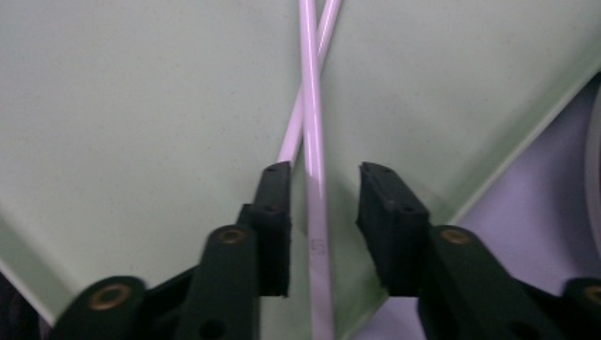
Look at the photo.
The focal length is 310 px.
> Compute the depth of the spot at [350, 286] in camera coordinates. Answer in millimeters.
112 mm
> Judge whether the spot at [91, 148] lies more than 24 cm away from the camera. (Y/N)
N
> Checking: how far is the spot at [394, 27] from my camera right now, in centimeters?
12 cm
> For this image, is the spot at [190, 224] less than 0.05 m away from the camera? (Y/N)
N
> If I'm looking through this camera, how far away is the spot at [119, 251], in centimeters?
12 cm
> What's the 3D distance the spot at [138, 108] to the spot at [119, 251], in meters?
0.06 m
